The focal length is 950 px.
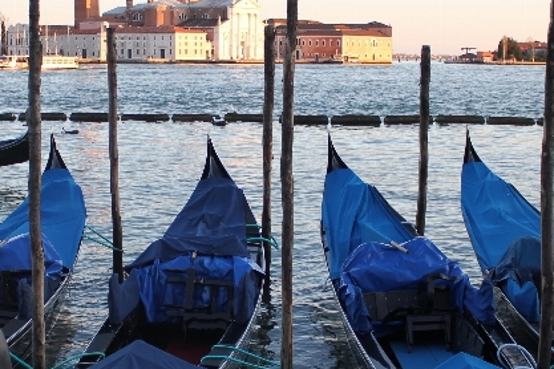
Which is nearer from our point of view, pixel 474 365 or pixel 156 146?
pixel 474 365

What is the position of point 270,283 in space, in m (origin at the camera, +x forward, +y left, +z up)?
(7.70, 0.06, -0.81)

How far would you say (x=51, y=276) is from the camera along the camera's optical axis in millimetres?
6330

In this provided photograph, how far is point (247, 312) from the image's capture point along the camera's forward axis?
5701mm

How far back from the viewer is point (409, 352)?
5.51 metres

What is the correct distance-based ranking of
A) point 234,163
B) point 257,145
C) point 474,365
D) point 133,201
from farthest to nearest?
point 257,145 > point 234,163 > point 133,201 > point 474,365

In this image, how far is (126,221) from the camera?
10830 millimetres

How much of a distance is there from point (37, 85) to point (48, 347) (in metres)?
2.18

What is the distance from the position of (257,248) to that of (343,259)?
34.6 inches

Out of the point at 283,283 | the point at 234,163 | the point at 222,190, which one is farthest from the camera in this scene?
the point at 234,163

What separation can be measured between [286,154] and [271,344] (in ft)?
5.46

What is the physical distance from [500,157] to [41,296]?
14322 millimetres

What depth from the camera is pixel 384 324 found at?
18.5ft

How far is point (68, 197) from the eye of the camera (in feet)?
27.0

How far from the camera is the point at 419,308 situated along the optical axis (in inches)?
223

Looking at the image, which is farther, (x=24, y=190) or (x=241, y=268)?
(x=24, y=190)

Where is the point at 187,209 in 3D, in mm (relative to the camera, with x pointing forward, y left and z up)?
(7369, 698, -193)

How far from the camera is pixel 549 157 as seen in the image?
540 centimetres

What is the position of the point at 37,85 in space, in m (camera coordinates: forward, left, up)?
(4.88, 1.24, 0.51)

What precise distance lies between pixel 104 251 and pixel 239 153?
9151mm

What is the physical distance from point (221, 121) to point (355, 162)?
731cm

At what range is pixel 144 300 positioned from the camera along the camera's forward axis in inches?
224

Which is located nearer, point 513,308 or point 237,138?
point 513,308
